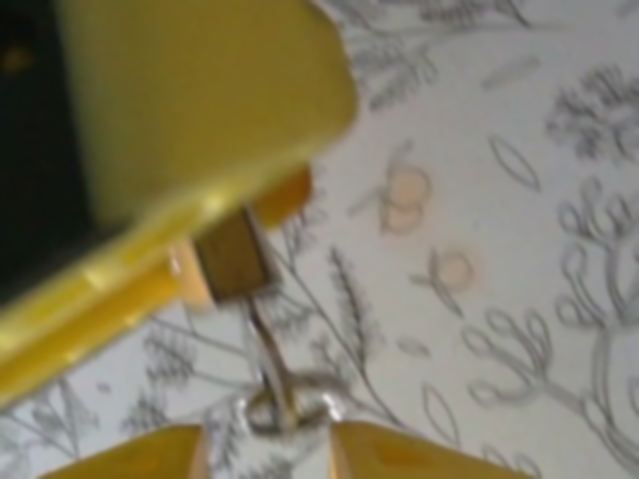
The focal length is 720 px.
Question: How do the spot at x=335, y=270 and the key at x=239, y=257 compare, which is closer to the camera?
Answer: The key at x=239, y=257

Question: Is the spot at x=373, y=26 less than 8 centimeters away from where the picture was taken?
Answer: No

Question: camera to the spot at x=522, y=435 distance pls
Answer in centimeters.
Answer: Roughly 12.2 centimeters

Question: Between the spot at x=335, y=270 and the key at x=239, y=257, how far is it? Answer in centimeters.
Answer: Roughly 7.2 centimeters

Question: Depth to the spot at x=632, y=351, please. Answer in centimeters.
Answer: Roughly 11.6 centimeters

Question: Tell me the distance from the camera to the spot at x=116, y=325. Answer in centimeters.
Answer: Roughly 10.1 centimeters

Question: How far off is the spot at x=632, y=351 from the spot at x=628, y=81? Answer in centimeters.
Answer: Roughly 4.6 centimeters

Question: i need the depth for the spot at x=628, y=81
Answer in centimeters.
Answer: Roughly 12.7 centimeters

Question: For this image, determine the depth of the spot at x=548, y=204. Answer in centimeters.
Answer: Roughly 13.0 centimeters

